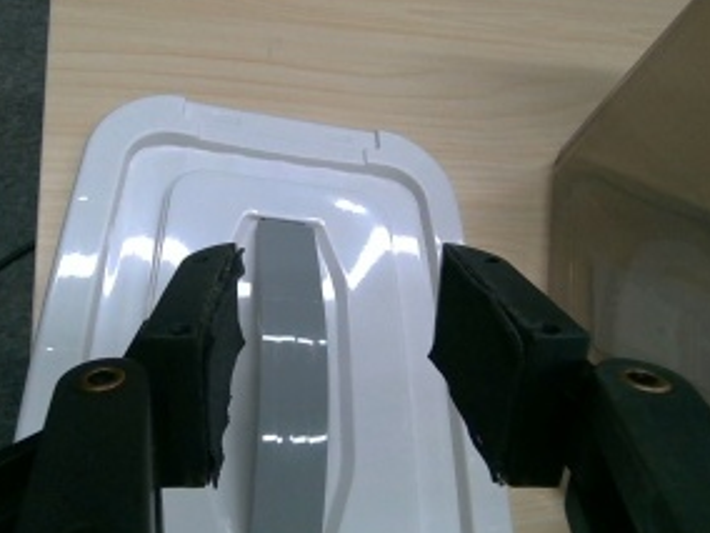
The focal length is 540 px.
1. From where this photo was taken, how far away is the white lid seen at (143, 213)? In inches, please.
8.5 inches or so.
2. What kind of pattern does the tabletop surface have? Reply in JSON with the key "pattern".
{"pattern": "light wood grain"}
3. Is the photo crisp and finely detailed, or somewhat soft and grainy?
It is somewhat soft and grainy.
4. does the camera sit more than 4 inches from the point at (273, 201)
Yes
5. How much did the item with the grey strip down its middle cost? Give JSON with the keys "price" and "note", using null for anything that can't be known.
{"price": null, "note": "The photo can't show what it cost."}
